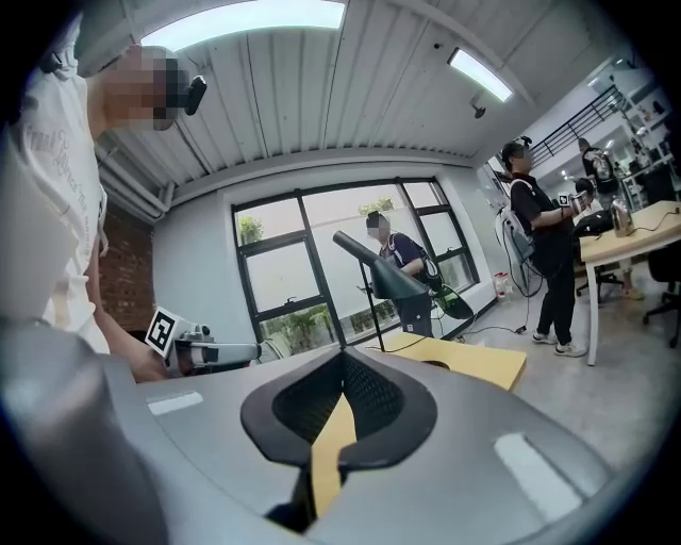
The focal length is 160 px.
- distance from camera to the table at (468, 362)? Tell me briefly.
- From the viewpoint of this photo, the table at (468, 362) is 0.38m away.
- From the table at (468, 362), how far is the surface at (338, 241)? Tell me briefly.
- distance from the table at (468, 362) to the surface at (338, 241) is roughly 0.57m
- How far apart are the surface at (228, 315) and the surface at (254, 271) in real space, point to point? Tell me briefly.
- The straight-line distance between the surface at (228, 315) and the surface at (254, 271) is 0.61m.
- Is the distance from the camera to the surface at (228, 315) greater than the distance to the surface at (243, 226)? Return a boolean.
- false
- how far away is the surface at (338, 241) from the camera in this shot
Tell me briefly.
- Looking through the camera, the surface at (338, 241) is about 0.51m away.
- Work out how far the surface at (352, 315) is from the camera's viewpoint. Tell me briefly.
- Along the camera's viewing axis, the surface at (352, 315) is 1.99m out.
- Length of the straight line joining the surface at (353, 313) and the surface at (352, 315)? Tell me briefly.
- The estimated distance from the surface at (352, 315) to the surface at (353, 313) is 0.03m.
